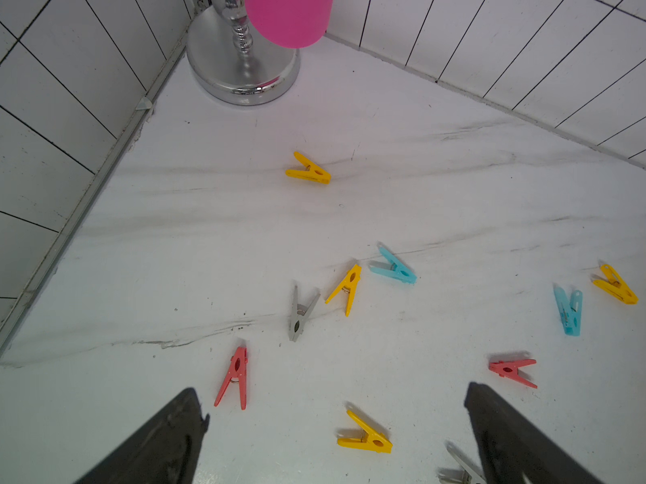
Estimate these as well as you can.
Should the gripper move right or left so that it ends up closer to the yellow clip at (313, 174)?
left
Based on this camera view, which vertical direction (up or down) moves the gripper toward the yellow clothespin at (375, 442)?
down
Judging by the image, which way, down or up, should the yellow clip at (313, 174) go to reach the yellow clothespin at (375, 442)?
down
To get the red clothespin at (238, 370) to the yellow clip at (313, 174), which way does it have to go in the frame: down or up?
up
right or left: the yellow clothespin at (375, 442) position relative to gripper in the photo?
right
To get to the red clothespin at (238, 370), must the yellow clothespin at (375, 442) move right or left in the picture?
left
